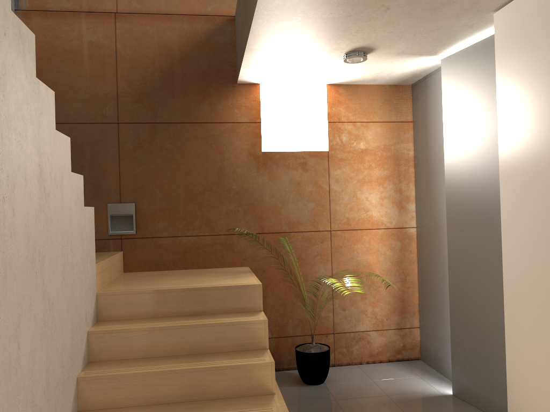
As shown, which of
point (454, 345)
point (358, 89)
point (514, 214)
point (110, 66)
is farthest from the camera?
point (358, 89)

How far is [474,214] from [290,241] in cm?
156

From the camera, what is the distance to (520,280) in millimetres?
2600

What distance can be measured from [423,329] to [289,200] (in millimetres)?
1672

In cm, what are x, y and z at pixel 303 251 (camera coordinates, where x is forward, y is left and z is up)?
(421, -25, -40)

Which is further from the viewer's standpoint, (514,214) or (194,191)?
(194,191)

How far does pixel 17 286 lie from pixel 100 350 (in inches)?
45.0

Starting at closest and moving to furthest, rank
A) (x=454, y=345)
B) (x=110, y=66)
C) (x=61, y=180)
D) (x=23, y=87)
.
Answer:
(x=23, y=87)
(x=61, y=180)
(x=454, y=345)
(x=110, y=66)

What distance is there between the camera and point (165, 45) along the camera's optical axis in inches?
160

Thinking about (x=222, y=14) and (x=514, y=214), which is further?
(x=222, y=14)

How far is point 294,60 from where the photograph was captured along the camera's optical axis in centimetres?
356

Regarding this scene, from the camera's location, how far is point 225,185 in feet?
13.5

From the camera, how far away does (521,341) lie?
260cm

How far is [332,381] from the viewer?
3890 mm

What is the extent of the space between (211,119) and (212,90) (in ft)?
0.83

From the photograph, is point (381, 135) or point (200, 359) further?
point (381, 135)

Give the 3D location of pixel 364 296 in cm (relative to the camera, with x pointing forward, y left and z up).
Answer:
(429, -81, -82)

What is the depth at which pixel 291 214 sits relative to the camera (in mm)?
4204

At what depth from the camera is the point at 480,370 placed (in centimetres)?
325

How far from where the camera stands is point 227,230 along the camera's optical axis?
4119 mm

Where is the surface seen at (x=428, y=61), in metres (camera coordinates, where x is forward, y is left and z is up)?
(3.69, -1.19, 1.12)

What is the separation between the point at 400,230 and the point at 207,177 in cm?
181

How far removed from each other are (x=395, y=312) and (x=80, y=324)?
2.78 m
